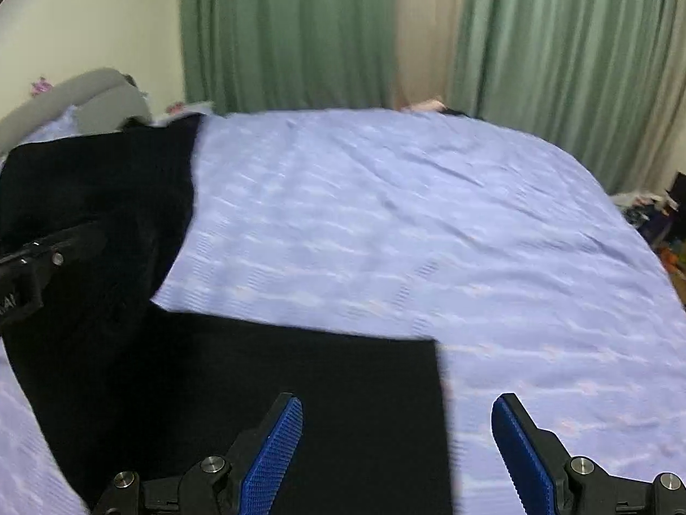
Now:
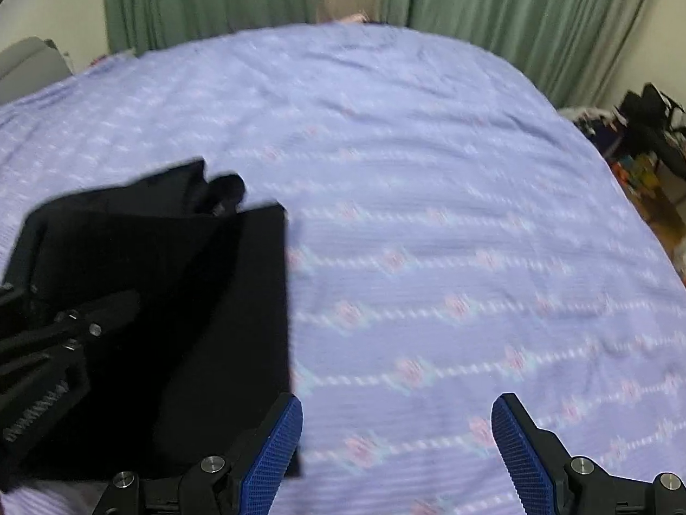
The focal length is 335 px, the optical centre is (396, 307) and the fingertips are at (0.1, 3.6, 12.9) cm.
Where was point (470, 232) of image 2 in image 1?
[572, 366]
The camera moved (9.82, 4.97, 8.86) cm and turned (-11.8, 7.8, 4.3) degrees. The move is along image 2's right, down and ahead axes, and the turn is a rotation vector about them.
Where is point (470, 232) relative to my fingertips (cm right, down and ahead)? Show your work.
Same point in image 1: (572, 366)
Lens distortion: too large to triangulate
Estimated depth ≈ 31.8 cm
Right of the camera ≈ 7.3 cm
Down from the camera ≈ -7.3 cm
From the fingertips = (right, down, depth) - fingertips = (7.3, -7.3, 31.8) - (0.1, 3.6, 12.9) = (7.2, -10.9, 18.9) cm
Between the fingers? no
